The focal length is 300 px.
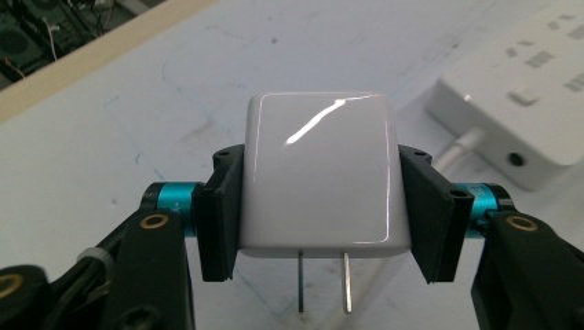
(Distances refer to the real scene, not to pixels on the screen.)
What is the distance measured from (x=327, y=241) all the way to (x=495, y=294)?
0.042 m

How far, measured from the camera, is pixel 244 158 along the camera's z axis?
9.9cm

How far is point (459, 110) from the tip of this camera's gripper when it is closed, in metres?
0.124

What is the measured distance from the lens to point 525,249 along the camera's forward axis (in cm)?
6.2

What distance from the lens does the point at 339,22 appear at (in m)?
0.266

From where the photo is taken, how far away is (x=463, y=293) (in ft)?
0.492

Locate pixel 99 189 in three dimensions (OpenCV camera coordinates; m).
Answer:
(-0.131, 0.016, 0.202)

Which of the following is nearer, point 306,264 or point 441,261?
point 441,261

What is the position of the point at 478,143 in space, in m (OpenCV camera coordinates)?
(0.112, -0.013, 0.178)

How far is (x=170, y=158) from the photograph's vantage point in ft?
0.685

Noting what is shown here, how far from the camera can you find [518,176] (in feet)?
0.564

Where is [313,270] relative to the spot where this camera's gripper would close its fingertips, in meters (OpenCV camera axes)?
(0.002, 0.050, 0.048)

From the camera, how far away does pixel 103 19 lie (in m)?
1.424

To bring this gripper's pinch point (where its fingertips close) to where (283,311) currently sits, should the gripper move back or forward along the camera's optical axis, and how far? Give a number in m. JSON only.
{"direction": "forward", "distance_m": 0.039}

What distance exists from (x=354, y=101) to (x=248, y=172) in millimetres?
45

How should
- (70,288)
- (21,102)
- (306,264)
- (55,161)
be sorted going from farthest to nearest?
(21,102) > (55,161) > (306,264) > (70,288)

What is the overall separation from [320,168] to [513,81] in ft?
0.520

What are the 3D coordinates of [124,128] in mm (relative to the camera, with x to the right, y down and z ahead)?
(-128, -28, 227)

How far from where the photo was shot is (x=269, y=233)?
8.8cm

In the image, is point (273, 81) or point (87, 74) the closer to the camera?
point (273, 81)

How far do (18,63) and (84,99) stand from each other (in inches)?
61.96

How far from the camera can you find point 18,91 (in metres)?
0.267

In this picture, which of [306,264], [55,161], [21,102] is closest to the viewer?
[306,264]

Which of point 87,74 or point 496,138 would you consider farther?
point 87,74

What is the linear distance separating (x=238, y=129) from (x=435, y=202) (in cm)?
16.2

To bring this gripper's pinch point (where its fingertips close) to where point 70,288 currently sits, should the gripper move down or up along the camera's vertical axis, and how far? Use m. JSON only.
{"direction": "down", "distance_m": 0.018}
